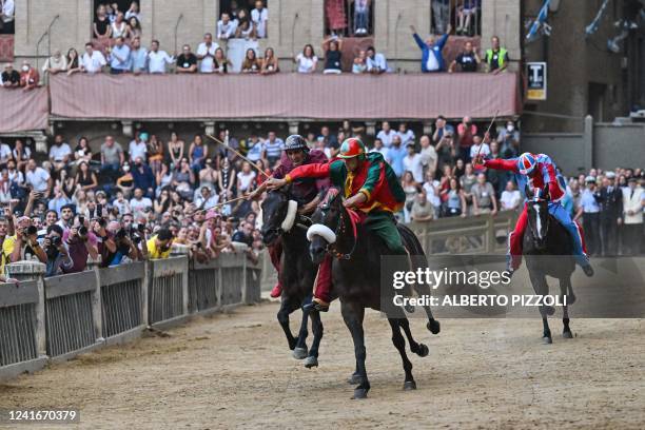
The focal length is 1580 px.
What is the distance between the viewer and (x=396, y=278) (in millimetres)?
15477

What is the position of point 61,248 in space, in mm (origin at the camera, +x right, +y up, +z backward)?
(-3234, -412, -19609)

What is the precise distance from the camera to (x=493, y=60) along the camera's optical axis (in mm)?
37781

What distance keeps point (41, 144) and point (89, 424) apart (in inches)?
1028

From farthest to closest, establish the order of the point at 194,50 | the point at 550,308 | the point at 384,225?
the point at 194,50 > the point at 550,308 > the point at 384,225

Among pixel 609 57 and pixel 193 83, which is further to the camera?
pixel 609 57

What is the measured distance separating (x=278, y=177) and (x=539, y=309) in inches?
186

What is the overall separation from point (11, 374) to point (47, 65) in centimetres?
2336

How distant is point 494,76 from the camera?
37594mm

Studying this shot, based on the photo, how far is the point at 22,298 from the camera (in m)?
17.3

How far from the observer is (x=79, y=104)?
39.4 m

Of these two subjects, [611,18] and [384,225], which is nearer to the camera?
[384,225]

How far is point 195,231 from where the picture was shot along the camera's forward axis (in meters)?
26.4

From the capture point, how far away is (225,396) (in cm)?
1541

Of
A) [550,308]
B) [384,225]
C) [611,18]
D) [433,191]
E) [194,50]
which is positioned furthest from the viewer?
[611,18]

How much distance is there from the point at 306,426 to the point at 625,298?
35.5 feet

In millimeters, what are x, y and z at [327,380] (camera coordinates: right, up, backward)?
(49, -1725, -16438)

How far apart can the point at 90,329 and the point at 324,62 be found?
20.6 m

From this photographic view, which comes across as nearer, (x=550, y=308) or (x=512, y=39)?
(x=550, y=308)

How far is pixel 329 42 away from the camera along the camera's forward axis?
38531 mm

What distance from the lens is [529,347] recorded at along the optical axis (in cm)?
1872

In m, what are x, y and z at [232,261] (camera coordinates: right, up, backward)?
(-1.61, -0.84, -28.23)

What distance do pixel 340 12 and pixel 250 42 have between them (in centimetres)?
245
